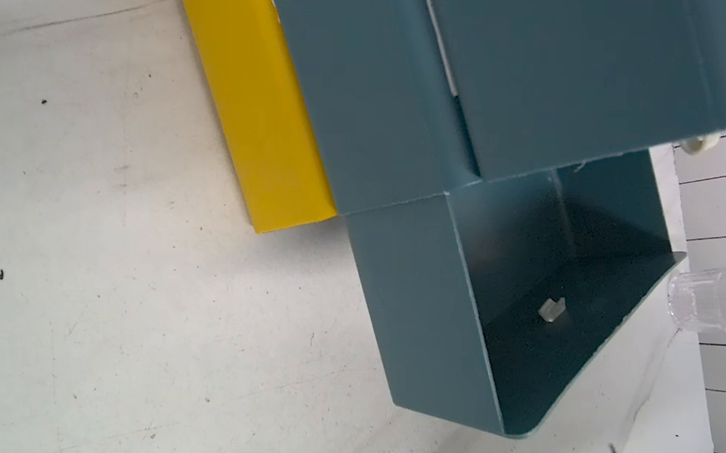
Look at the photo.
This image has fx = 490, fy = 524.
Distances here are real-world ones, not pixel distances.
straight-line distance pixel (583,74) to pixel (337,157): 3.8 in.
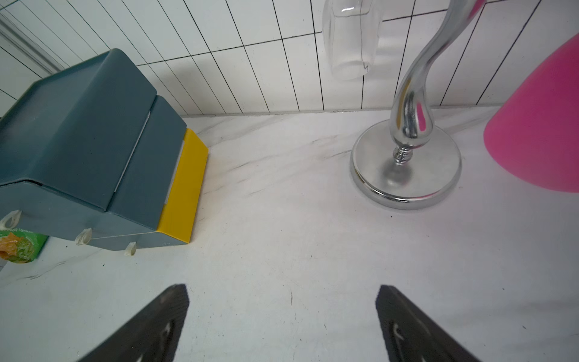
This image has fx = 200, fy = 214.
straight-line distance pixel (89,315) to pixel (151,18): 20.3 in.
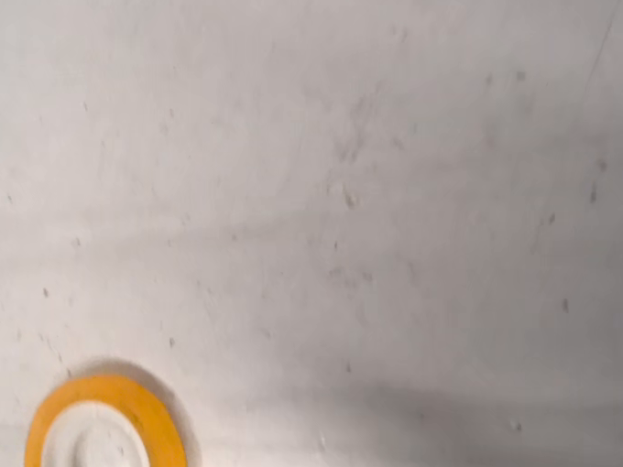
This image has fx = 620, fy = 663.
straight-line distance pixel (534,393) to pixel (242,82): 4.0 in.
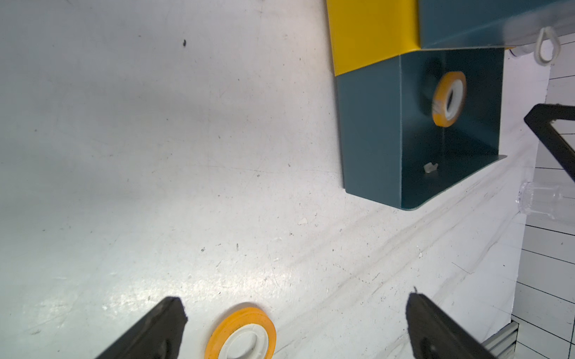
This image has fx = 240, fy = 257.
straight-line distance pixel (291,153) to pixel (82,326): 6.3 in.
